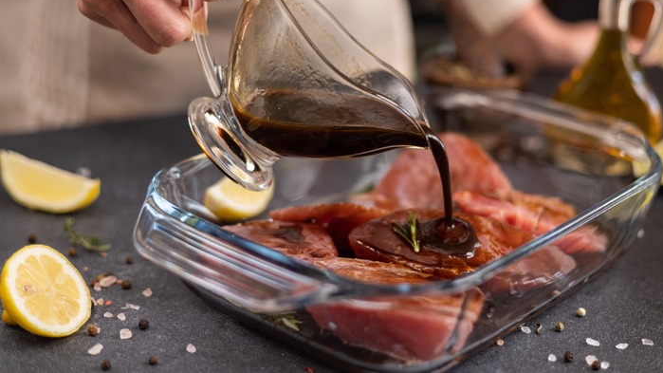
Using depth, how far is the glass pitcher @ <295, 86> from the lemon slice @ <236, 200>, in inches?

5.1 in

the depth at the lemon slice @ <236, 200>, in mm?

821 mm

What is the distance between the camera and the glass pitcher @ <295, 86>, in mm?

723 mm

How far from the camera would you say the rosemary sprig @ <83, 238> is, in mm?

823 mm

